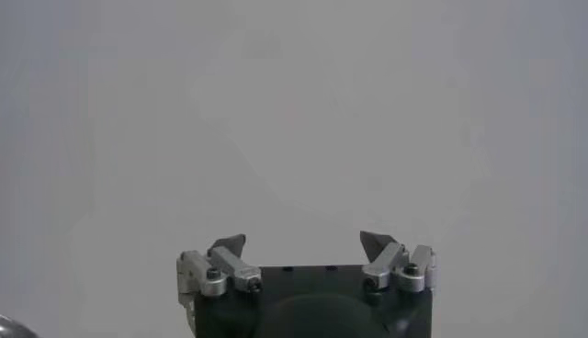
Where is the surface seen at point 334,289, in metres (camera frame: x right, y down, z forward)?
(0.018, 0.055, 0.144)

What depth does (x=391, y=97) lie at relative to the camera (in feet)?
1.21

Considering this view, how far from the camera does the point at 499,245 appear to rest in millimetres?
344

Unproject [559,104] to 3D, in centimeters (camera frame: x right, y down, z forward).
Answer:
(32.1, -8.6, 36.6)

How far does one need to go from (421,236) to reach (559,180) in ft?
0.59

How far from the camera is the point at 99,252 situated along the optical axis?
1.164 ft

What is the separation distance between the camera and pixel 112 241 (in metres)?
0.35

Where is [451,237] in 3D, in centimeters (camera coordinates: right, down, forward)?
(17.9, 7.3, 34.7)

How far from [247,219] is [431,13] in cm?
33.8

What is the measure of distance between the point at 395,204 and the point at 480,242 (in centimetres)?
10.3

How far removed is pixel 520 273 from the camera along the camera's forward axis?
34.4 centimetres

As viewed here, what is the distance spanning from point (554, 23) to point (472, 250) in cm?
29.3

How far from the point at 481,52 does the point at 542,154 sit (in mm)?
144

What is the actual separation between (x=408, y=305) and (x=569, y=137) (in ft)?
1.24

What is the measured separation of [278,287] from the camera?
0.15 m

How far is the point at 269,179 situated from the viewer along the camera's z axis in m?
0.37

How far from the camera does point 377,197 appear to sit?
37.4 cm

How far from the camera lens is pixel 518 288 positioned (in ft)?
1.12
